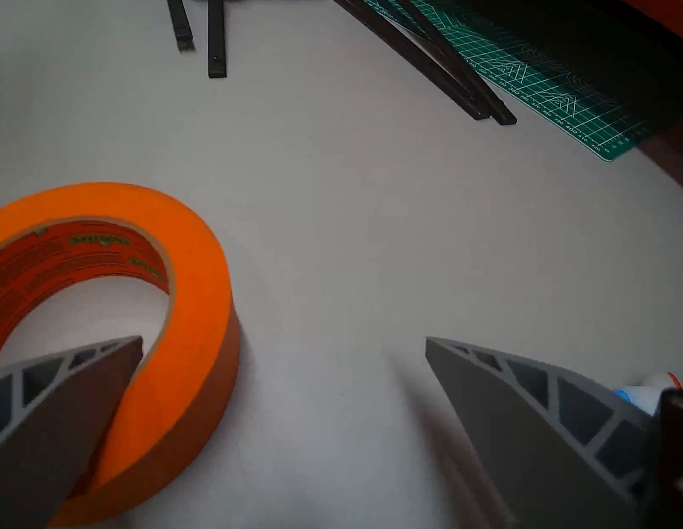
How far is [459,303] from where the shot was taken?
179 mm

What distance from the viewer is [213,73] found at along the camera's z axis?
26.4cm

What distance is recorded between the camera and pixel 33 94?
239 millimetres

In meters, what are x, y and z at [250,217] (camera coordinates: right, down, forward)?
(-0.043, -0.022, 0.194)

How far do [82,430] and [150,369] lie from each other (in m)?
0.02

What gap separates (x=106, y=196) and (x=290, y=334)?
0.09m

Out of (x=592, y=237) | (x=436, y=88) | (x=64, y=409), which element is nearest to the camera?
(x=64, y=409)

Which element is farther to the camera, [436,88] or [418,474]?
[436,88]

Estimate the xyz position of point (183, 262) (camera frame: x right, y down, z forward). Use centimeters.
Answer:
(-4.7, 0.0, 11.9)

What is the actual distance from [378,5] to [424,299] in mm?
318

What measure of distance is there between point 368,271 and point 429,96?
157 millimetres

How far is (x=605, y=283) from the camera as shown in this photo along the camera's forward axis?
195 mm

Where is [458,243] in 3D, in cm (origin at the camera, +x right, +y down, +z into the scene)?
(5.5, -0.9, 19.9)

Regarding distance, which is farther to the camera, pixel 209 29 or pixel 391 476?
pixel 209 29

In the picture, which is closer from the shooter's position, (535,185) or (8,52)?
(535,185)

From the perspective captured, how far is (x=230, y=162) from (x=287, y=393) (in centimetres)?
12.9

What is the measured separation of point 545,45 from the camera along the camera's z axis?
35.1 cm

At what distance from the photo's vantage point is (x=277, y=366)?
0.15 m

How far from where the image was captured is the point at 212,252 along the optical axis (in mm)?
122

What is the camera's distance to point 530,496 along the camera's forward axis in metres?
0.08

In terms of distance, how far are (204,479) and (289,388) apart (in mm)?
41

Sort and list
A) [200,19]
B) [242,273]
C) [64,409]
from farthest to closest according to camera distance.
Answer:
1. [200,19]
2. [242,273]
3. [64,409]

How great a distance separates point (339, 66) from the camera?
29.0 cm
